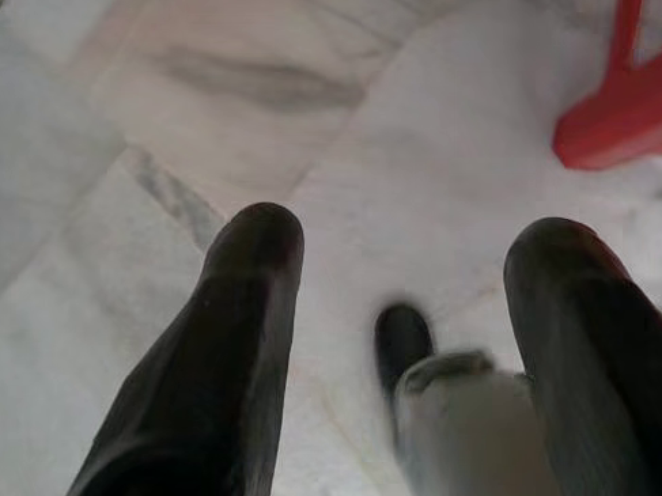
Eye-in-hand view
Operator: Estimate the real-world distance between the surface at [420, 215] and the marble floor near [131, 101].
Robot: approx. 37.5 centimeters
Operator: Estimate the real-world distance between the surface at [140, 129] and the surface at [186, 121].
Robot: approx. 5.7 centimeters
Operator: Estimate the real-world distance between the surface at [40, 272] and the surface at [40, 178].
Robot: approx. 11.3 centimeters
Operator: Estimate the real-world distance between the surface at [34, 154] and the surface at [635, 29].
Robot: approx. 68.8 centimeters
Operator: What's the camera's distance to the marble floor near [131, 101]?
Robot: approx. 67.4 centimeters
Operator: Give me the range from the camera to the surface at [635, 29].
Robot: approx. 51.7 centimeters
